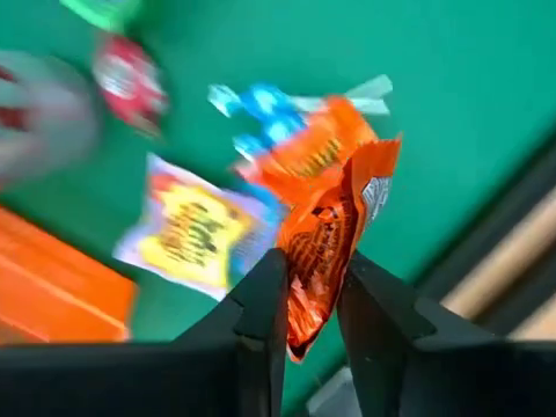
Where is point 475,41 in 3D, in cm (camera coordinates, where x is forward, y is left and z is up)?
(21.3, -11.1, 9.4)

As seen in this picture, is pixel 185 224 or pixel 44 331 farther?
pixel 44 331

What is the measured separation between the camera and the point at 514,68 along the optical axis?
0.22 m

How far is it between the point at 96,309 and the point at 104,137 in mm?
107

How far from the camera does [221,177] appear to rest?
243 millimetres

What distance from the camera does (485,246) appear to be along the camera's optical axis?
9.45 inches

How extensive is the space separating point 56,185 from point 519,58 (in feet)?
0.98

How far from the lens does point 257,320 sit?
0.07 m

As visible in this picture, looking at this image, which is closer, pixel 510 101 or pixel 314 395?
pixel 510 101

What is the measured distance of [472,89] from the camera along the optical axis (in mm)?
221

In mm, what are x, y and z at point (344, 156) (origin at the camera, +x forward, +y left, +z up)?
(219, -38, 30)

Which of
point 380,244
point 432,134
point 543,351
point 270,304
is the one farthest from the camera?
point 380,244

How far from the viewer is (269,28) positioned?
214 millimetres

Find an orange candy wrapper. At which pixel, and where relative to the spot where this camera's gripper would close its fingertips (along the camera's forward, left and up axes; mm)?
(333, 236), offset (-17, -5, 12)

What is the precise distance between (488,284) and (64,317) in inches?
12.03

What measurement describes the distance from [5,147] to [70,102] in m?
0.06

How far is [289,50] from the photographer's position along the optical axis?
0.714 ft

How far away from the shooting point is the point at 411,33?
0.698ft
